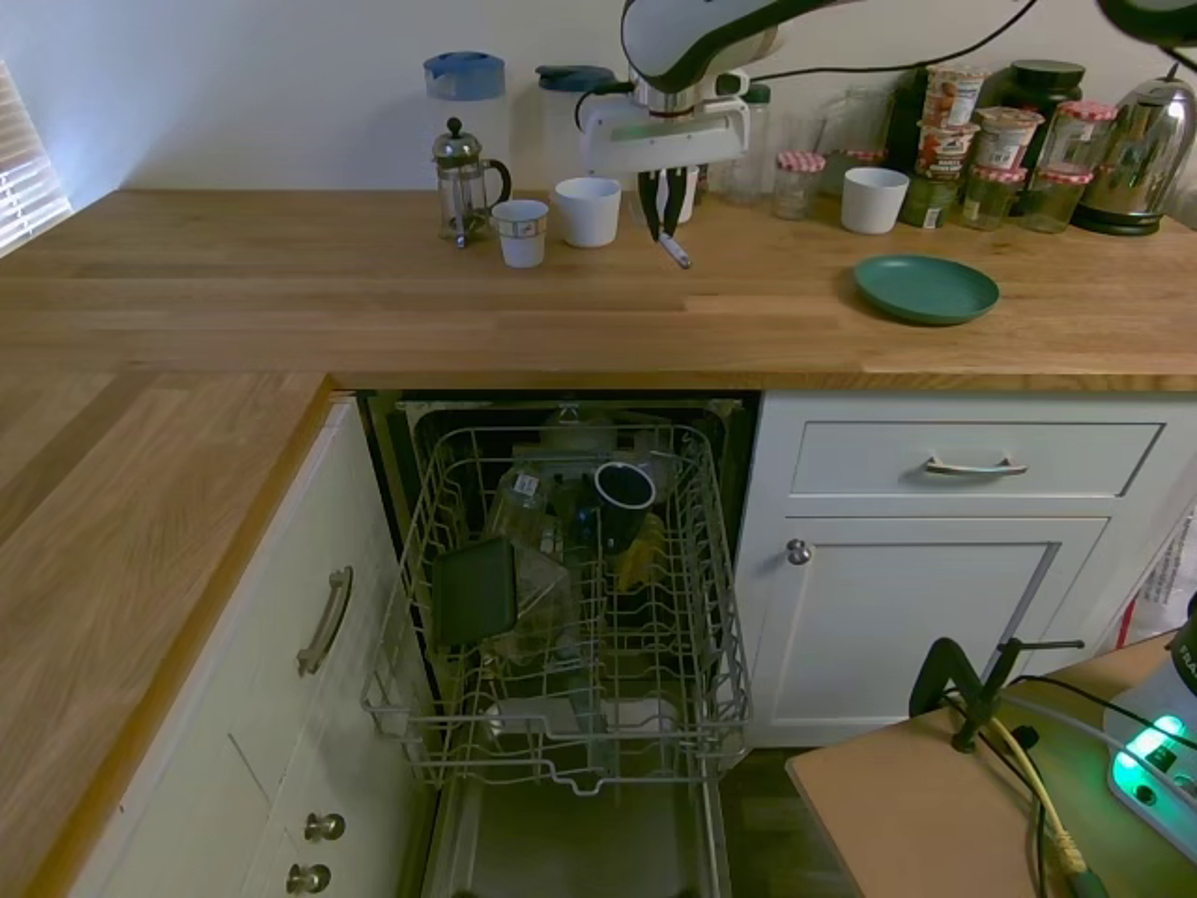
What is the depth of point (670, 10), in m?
0.62
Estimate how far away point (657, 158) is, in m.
0.85
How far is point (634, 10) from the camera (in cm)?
63.8
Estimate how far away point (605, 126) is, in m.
0.81
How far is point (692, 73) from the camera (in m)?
0.64
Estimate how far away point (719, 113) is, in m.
0.83
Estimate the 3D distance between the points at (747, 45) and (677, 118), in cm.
14.7
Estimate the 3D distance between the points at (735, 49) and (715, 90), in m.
0.14
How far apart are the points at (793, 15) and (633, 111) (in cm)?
26.7
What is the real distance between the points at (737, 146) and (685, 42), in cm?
25.5
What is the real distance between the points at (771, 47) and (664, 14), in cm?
14.0
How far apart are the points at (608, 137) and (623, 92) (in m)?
0.05
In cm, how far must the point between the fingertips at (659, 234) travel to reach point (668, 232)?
1.6
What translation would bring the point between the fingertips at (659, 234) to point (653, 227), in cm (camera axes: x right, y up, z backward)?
-0.9, 0.3, 2.3
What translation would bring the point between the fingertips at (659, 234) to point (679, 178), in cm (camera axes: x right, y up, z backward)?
2.0, 5.0, 5.9
